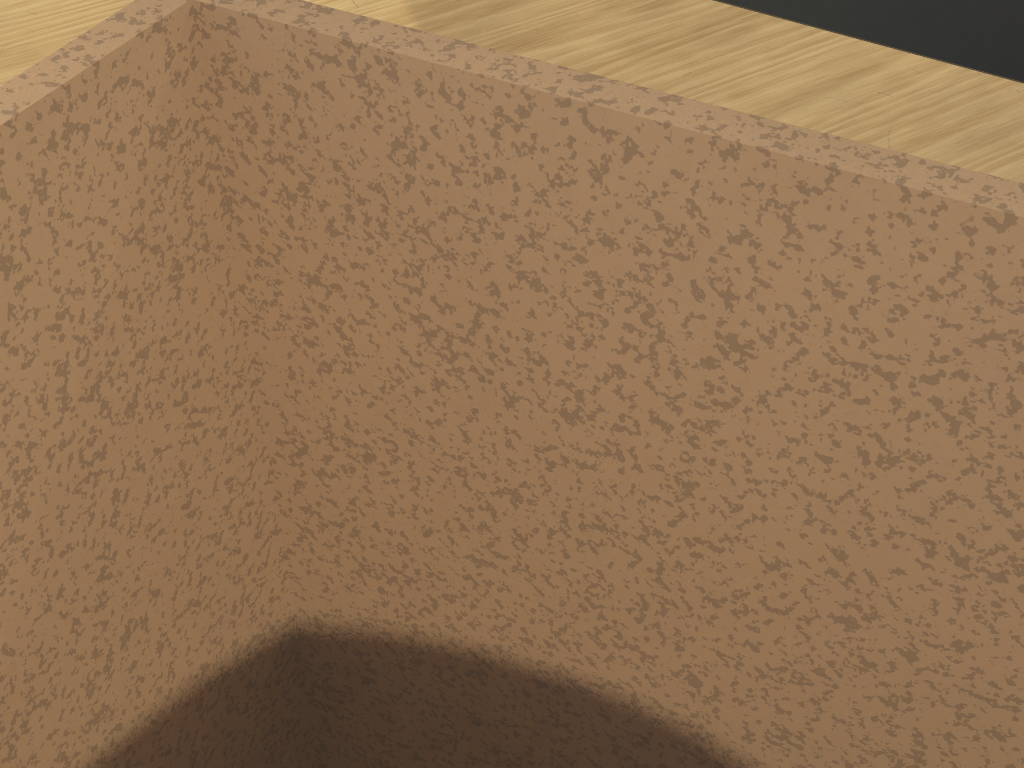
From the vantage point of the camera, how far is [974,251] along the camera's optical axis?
0.551ft

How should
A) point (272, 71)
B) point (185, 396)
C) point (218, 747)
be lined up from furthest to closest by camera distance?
point (218, 747), point (185, 396), point (272, 71)

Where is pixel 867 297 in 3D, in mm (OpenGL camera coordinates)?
(42, 10, -179)

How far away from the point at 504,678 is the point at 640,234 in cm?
10.5

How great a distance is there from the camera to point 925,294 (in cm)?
17.5

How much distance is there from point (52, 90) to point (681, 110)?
0.078m

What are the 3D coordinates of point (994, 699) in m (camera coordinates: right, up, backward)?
(0.067, -0.044, -0.208)

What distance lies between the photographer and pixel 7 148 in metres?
0.182

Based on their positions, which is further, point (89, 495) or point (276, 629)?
point (276, 629)

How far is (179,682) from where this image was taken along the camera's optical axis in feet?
0.845

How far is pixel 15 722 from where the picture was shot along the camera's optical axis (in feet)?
0.720

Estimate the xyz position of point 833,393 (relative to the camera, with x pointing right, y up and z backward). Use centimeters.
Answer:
(4.1, -0.1, -19.0)

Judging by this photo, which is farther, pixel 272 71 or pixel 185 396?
pixel 185 396

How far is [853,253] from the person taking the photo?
0.176 metres

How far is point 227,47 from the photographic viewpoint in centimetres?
20.6

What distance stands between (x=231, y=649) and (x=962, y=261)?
156 mm

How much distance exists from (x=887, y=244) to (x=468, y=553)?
0.101 meters

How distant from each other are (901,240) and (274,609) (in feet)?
0.498

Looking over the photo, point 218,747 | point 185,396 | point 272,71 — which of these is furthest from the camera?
point 218,747

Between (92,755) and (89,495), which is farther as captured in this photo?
(92,755)

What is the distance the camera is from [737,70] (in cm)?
62.8

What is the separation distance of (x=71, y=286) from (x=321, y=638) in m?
0.110

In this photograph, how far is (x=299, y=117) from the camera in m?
0.208
